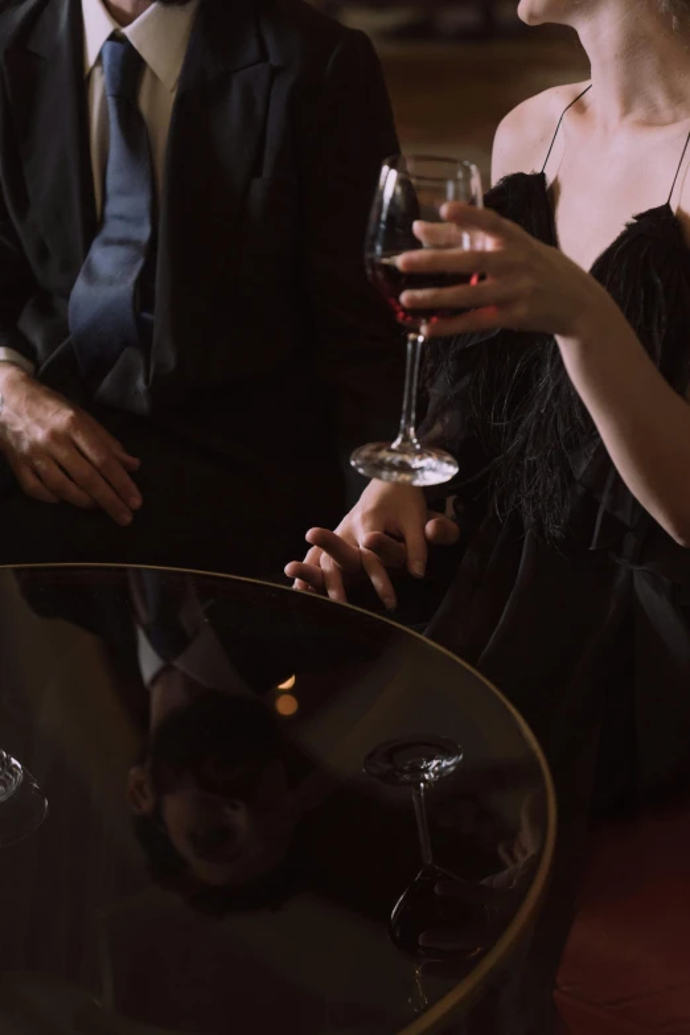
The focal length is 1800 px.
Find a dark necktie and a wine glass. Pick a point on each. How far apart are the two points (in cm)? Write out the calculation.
Dark necktie: pixel (119, 229), depth ≈ 180.6 cm
Wine glass: pixel (382, 254), depth ≈ 118.3 cm
Difference across the image ≈ 27.6 cm
Depth difference = 180.6 - 118.3 = 62.3 cm
Straight-line distance = sqrt(difference across the image^2 + depth difference^2) = sqrt(27.6^2 + 62.3^2) = 68.1 cm
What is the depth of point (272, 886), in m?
1.108
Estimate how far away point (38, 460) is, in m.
1.752
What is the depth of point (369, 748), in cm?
121.5
